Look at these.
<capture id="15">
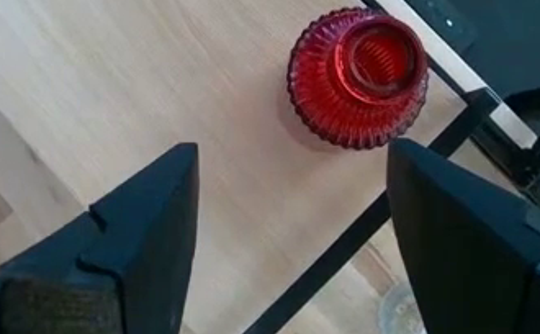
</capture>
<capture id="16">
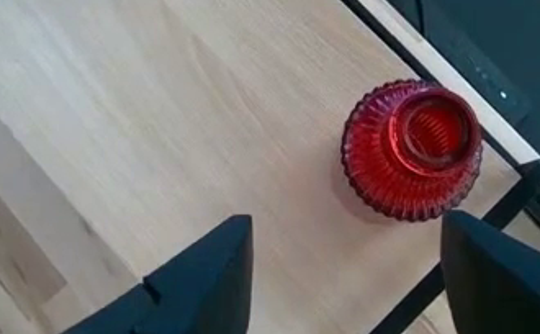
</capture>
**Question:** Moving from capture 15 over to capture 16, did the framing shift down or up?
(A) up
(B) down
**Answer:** (A)

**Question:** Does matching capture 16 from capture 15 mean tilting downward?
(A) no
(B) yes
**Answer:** (A)

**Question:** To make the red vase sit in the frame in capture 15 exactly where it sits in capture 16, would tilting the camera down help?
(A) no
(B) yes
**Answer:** (A)

